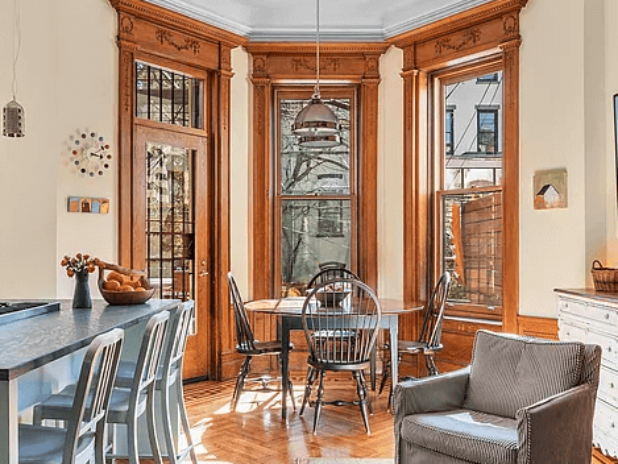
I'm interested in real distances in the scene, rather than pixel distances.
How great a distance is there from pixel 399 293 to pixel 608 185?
2074 mm

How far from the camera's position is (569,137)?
491 centimetres

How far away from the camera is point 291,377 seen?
6224 millimetres

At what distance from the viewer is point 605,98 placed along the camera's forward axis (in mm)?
4770

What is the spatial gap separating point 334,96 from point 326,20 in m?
0.67

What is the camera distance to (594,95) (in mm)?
4798

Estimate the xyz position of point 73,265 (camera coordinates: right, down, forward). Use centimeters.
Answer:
(-115, 17, 346)

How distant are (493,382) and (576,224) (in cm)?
186

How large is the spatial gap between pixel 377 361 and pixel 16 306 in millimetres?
3329

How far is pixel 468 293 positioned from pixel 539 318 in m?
0.88

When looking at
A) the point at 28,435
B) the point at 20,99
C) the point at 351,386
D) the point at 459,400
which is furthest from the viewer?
the point at 351,386

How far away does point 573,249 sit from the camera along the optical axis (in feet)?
15.8

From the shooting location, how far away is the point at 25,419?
436cm

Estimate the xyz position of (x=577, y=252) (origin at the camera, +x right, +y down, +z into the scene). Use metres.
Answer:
(1.81, 0.14, 4.76)

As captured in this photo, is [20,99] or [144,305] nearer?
[144,305]

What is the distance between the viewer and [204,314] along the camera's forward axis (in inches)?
235

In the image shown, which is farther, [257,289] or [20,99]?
[257,289]

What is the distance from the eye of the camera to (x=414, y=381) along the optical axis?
3373mm

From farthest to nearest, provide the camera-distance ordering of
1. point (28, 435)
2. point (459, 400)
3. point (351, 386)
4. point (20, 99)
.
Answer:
point (351, 386) → point (20, 99) → point (459, 400) → point (28, 435)

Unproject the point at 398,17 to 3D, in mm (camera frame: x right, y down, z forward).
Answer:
(788, -1866, 6222)

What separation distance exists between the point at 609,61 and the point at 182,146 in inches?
130

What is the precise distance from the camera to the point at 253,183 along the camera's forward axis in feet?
20.8

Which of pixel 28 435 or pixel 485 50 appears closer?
pixel 28 435
